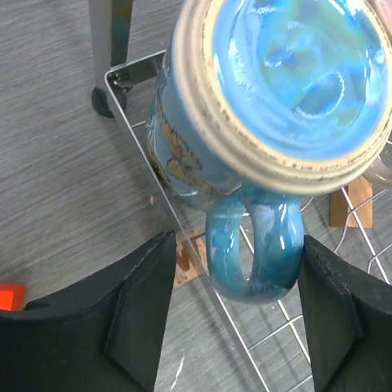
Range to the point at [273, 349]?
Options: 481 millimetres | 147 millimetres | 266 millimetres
266 millimetres
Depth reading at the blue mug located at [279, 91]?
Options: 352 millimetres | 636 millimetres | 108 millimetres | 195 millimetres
108 millimetres
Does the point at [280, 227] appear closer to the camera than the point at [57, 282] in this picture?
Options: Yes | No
Yes
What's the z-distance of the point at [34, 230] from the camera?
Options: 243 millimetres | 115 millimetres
243 millimetres
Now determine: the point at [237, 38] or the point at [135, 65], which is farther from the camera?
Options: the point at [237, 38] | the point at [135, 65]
the point at [135, 65]
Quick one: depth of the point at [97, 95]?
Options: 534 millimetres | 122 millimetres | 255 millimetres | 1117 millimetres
255 millimetres
